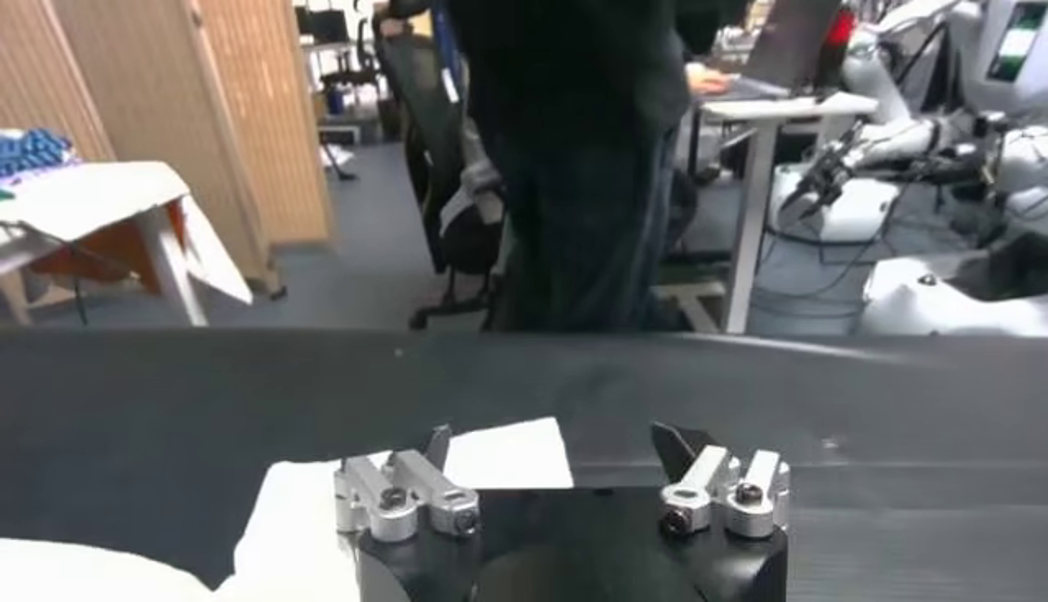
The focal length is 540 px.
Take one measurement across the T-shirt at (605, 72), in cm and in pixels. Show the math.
Actual span ≈ 29.9 cm
Endpoints: (470, 72), (683, 72)
Span in pixels = 683 - 470 = 213 px
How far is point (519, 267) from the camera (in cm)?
96.0
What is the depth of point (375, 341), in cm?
41.5
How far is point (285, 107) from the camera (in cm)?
219.0
